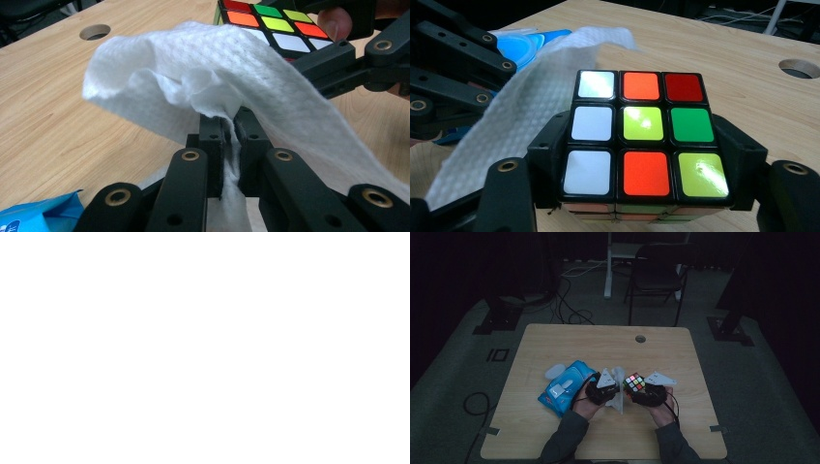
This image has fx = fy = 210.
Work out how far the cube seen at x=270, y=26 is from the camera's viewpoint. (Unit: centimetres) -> 10.2 centimetres.
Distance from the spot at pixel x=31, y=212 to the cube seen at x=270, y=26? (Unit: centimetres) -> 16.3 centimetres.
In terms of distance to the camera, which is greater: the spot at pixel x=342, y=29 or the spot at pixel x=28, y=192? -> The spot at pixel x=28, y=192.
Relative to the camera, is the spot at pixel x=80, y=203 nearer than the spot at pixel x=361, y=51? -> Yes.
